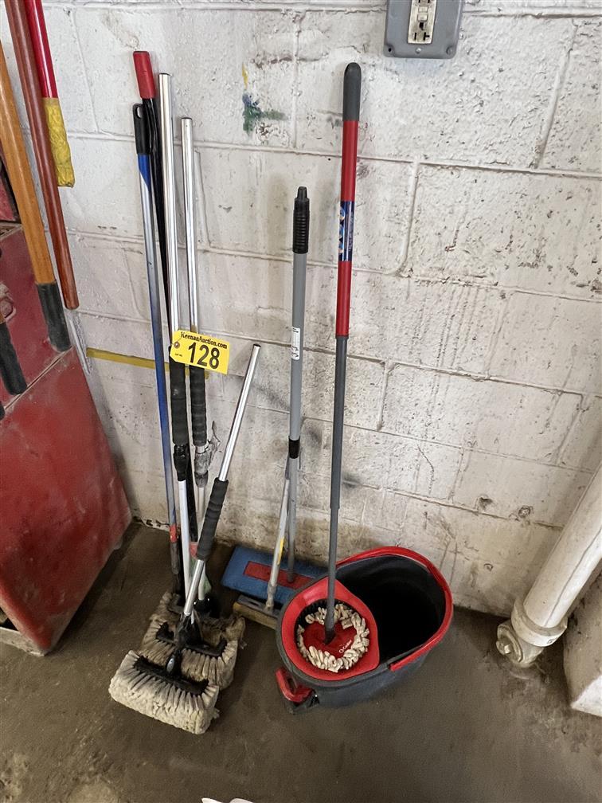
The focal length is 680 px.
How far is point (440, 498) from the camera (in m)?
1.69
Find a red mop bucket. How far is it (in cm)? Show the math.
Position in the image: (388, 619)
Edges: (284, 698), (436, 569)
Span in pixels = √((436 - 284)² + (698 - 569)²) = 199 px
True span ≈ 49.6 cm
Depth = focal length · true span / span in pixels = 680 · 49.6 / 199 = 169.5 cm
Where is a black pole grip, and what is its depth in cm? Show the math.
Position in the image: (178, 403)
Edges: (174, 360), (181, 445)
Span in pixels = √((181 - 174)² + (445 - 360)²) = 85 px
True span ≈ 18.5 cm
Depth = focal length · true span / span in pixels = 680 · 18.5 / 85 = 148.0 cm
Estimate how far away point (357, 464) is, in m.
1.70
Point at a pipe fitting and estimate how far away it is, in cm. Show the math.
Position in the image: (525, 636)
Edges: (495, 643), (566, 628)
Span in pixels = √((566 - 495)² + (643 - 628)²) = 73 px
True span ≈ 18.4 cm
Depth = focal length · true span / span in pixels = 680 · 18.4 / 73 = 171.4 cm
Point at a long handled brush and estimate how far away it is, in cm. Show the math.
Position in the image: (175, 326)
Edges: (163, 73), (187, 591)
Span in pixels = √((187 - 163)² + (591 - 73)²) = 519 px
True span ≈ 110.8 cm
Depth = focal length · true span / span in pixels = 680 · 110.8 / 519 = 145.2 cm
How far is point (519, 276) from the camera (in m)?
1.33
